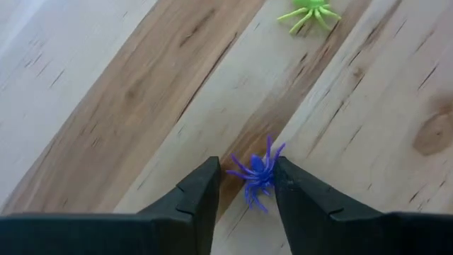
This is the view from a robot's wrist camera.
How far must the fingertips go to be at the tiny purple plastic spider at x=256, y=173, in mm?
4 mm.

